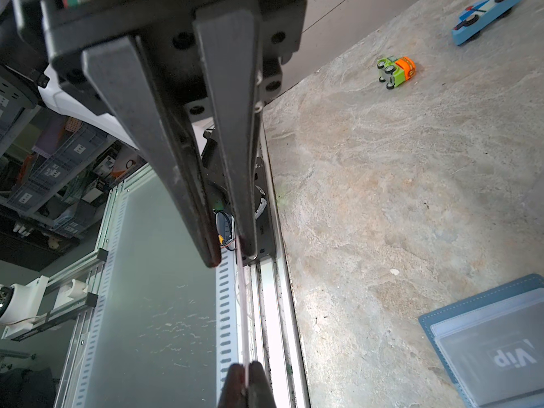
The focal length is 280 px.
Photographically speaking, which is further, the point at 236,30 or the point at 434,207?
the point at 434,207

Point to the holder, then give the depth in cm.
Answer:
(541, 361), 24.0 cm

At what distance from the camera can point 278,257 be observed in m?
0.418

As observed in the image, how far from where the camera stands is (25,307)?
701 millimetres

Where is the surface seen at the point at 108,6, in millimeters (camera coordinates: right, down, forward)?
(-50, -56, 83)

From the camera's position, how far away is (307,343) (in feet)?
1.119

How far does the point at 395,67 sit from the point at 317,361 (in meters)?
0.399

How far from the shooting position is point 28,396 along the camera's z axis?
2.180 feet

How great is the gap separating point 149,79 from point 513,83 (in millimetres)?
441

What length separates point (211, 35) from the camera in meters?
0.085

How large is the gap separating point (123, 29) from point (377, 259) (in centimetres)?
33.8

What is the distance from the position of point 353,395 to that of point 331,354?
0.042 metres

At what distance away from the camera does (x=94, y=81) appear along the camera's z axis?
0.083 meters

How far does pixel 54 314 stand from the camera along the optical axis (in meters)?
0.653

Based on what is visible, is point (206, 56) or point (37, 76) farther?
point (37, 76)

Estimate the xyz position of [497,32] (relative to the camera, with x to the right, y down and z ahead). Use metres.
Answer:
(0.291, -0.209, 0.418)

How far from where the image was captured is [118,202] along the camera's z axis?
2.584ft

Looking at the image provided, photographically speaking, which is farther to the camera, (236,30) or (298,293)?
(298,293)
